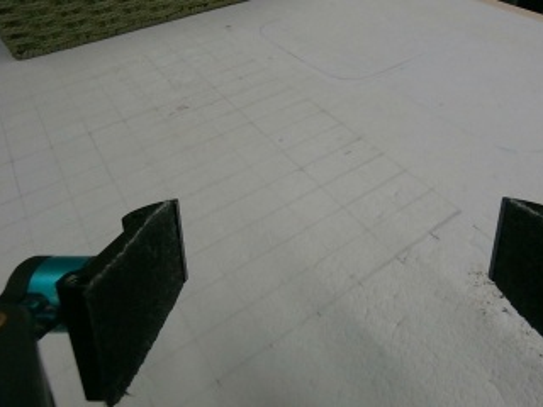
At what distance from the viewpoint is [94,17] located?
0.353m

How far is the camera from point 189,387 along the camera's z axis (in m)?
0.140

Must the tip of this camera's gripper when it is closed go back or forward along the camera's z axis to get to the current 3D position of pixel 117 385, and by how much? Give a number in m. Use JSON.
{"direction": "back", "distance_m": 0.041}

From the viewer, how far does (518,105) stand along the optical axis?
244mm

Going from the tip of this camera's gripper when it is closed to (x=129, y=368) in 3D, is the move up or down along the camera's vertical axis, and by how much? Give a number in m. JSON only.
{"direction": "down", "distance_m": 0.026}

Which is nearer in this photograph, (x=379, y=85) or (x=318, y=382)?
(x=318, y=382)

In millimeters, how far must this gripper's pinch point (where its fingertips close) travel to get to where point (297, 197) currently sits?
92

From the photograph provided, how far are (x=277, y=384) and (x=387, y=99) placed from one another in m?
0.206

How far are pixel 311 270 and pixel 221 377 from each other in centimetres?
5.9

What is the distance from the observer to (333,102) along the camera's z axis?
0.263 metres

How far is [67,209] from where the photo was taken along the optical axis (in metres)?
0.211

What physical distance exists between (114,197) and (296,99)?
0.461ft

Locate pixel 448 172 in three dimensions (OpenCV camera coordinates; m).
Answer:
(0.103, -0.018, 0.206)

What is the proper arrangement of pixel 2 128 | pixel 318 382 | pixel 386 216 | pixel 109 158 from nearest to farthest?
pixel 318 382 → pixel 386 216 → pixel 109 158 → pixel 2 128

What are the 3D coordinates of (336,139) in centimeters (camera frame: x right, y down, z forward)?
(4.2, -4.1, 23.4)

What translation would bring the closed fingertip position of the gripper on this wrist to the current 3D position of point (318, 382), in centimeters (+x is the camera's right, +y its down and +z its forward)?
(0.0, 6.0, 2.5)

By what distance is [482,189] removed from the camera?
19.5 cm

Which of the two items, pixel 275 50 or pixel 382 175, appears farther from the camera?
pixel 275 50

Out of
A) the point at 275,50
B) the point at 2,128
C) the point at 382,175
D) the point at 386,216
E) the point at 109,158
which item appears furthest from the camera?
the point at 275,50

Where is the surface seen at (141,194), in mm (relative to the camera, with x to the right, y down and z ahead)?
(-73, -5, 214)

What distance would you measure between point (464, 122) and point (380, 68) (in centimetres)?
8.9

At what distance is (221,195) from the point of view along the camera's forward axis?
8.19 inches

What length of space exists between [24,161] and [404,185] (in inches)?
9.25

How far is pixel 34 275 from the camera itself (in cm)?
7.7

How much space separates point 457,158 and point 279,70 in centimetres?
15.9

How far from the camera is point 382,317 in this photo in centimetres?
15.1
